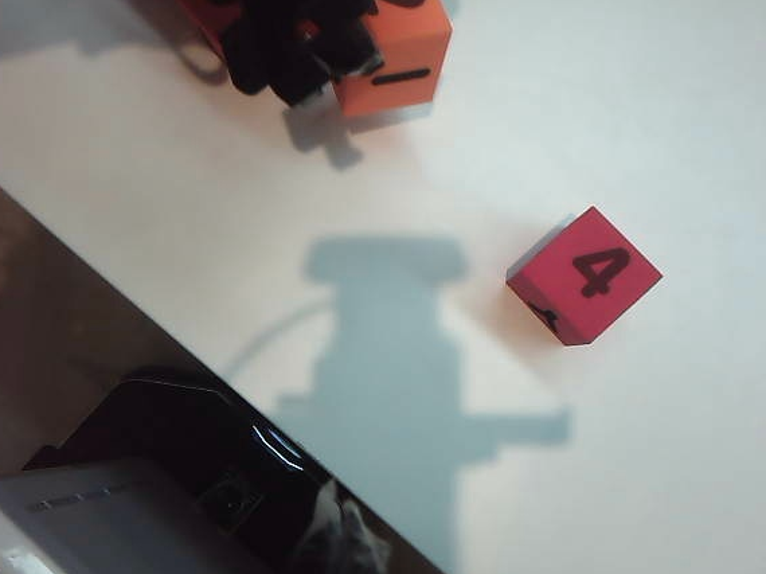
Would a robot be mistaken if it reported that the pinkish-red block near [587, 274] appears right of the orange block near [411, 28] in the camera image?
no
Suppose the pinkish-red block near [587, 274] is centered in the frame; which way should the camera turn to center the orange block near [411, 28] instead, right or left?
left
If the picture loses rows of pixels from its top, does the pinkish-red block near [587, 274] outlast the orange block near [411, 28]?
yes
